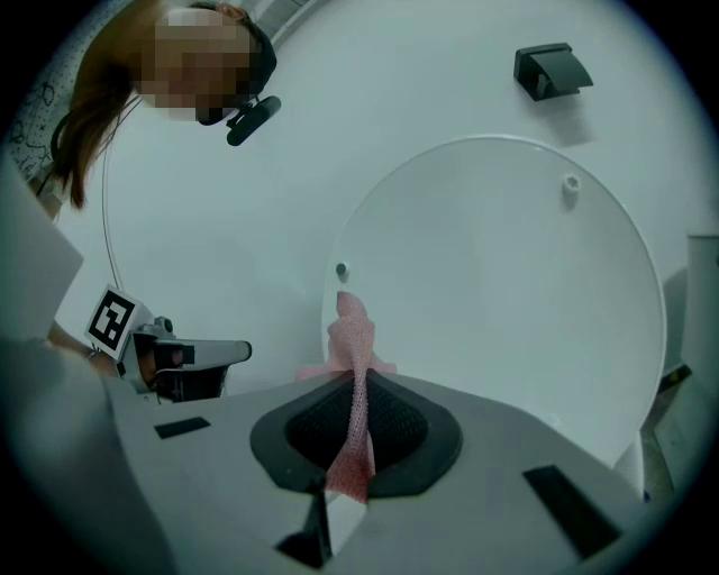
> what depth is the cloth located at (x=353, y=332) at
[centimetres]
11.8 cm.
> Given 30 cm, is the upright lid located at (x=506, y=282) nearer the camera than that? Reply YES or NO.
YES.
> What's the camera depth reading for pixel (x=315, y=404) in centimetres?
6.4 cm.
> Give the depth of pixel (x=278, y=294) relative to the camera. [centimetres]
61.0 cm.
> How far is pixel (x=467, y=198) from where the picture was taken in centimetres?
12.9 cm.
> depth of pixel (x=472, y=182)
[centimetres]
12.4 cm.
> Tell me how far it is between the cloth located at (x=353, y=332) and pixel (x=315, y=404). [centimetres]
5.9 cm.
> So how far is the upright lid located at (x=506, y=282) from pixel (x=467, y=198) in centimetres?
8.2 cm.
